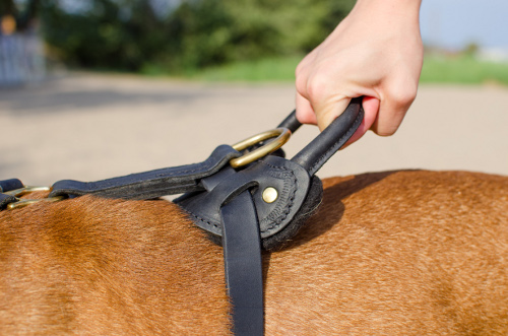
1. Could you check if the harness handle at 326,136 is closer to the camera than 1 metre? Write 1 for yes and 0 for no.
1
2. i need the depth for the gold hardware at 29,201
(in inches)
around 22.9 inches
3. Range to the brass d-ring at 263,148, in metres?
around 0.569 metres
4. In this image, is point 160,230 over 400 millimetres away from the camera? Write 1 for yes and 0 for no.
1
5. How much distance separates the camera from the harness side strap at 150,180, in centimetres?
around 57.6 centimetres
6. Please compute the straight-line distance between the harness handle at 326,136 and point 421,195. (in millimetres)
around 112 millimetres
